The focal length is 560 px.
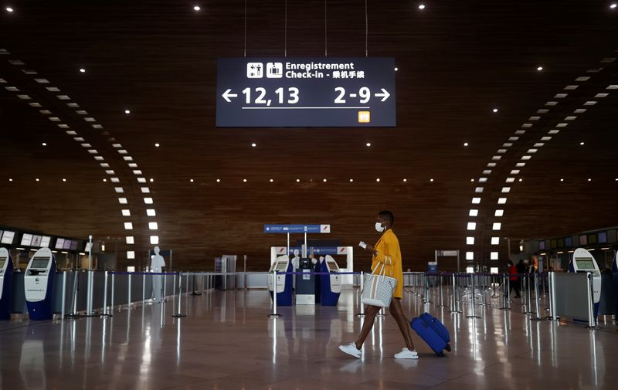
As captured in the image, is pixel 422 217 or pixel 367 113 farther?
pixel 422 217

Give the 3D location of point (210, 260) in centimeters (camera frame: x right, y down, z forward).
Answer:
(-613, 408, 3506)

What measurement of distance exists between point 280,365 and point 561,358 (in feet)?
10.1

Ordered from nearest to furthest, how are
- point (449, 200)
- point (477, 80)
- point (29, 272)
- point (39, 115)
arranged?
point (29, 272) → point (477, 80) → point (39, 115) → point (449, 200)

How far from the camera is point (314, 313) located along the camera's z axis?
13.0 meters

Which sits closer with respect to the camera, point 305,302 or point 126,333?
point 126,333

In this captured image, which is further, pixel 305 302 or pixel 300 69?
pixel 305 302

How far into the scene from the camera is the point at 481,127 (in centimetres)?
2242

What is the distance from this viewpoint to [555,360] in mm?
6062

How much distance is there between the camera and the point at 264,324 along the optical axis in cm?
1012

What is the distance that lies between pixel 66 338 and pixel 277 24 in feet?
29.5

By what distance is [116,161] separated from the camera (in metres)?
27.5

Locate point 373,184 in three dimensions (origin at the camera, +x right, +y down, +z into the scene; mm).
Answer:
(3447, -578, 30125)

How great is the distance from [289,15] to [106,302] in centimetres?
782

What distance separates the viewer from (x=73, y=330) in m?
8.74

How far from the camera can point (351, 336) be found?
27.4 feet

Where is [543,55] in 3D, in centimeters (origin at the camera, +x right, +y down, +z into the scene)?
(641, -380, 1541)

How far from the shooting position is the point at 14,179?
29578 millimetres

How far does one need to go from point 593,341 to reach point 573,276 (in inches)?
124

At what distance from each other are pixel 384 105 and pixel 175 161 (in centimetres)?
1994

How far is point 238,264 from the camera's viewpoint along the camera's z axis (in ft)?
114

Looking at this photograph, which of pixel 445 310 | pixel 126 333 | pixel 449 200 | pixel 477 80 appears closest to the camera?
pixel 126 333

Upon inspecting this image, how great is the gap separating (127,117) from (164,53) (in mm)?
6713
